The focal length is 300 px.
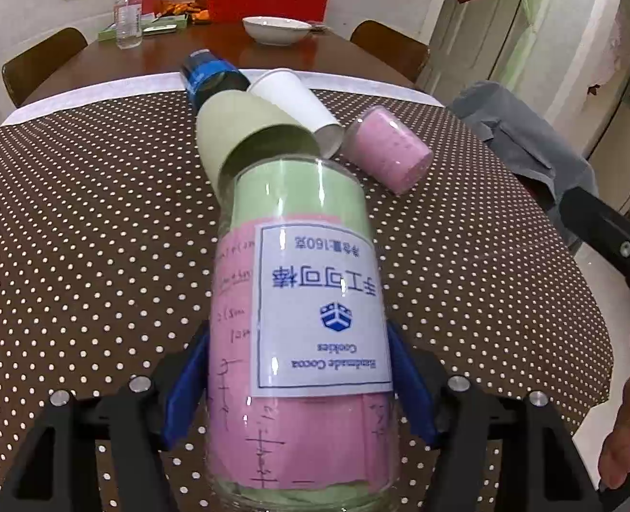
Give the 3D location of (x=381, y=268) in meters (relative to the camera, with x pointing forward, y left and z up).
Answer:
(0.216, -0.050, -0.010)

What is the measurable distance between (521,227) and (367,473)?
352 millimetres

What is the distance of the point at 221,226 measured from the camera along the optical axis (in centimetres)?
11.2

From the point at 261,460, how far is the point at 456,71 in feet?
8.000

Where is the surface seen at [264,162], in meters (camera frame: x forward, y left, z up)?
(0.114, 0.020, 0.038)

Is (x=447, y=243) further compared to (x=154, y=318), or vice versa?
(x=447, y=243)

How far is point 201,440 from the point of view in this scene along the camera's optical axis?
123mm

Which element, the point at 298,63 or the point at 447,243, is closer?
the point at 447,243

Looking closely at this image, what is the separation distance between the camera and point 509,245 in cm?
27.6

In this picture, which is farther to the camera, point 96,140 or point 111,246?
point 96,140

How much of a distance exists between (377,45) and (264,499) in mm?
1147

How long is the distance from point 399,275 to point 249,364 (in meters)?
0.161

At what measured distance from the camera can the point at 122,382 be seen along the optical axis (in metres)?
0.128

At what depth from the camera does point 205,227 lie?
0.204 metres

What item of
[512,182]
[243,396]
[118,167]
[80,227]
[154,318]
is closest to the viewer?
[243,396]

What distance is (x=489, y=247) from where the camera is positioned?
0.263 meters

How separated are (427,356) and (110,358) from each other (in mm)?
163

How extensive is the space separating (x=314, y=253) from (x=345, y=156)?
20.5cm

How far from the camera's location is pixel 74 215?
0.181m

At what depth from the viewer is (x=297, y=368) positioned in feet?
0.247

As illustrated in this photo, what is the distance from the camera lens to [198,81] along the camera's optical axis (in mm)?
246

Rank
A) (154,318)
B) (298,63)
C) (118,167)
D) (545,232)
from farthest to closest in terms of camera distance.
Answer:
(298,63) > (545,232) > (118,167) > (154,318)

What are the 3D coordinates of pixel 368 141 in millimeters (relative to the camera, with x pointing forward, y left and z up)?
(245, -49, 101)
